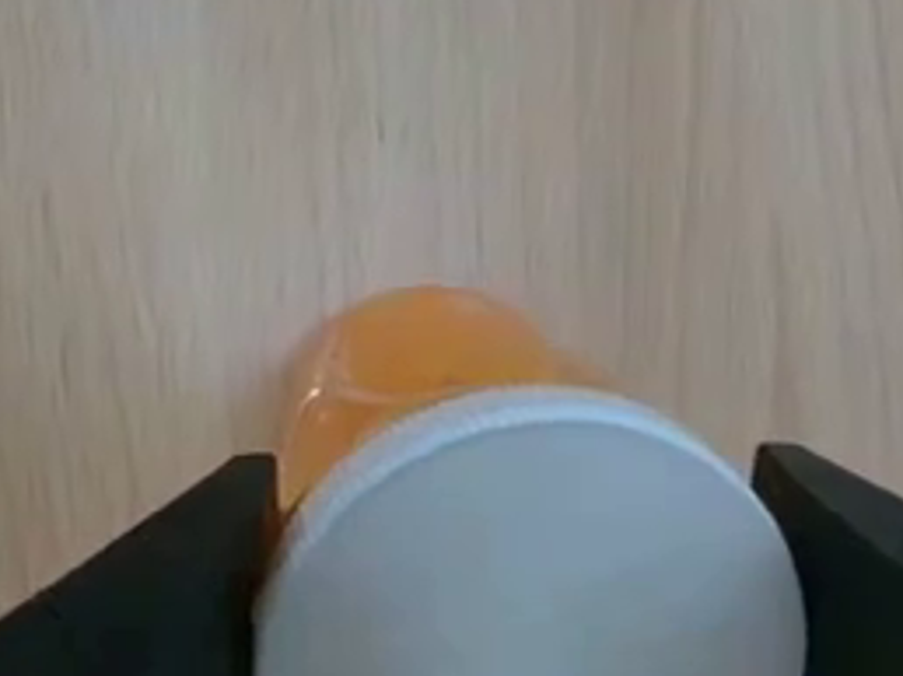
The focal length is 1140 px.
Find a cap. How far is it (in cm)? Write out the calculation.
Pixel: (530, 670)
Endpoints: (257, 653), (803, 653)
Size in the image = 803 - 257 = 546 px
True size ~ 4.3 cm
Distance = focal length * true size / size in the image = 1140 * 4.3 / 546 = 9.0 cm
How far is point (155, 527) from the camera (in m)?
0.088
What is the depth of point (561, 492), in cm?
8.5
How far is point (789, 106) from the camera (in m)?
0.179
